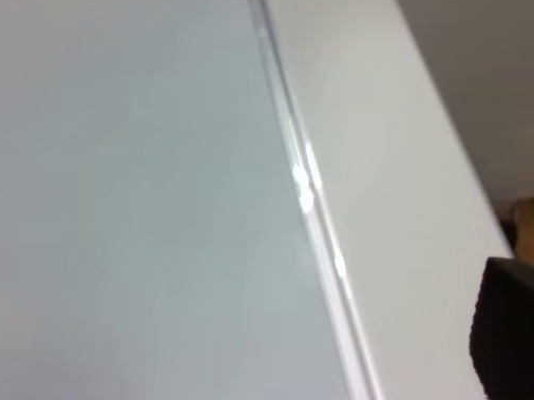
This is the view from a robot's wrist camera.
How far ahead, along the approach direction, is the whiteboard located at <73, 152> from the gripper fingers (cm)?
Around 33.9 cm to go.

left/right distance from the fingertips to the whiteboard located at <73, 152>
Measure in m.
For the whiteboard located at <73, 152>: 0.083 m to the left.

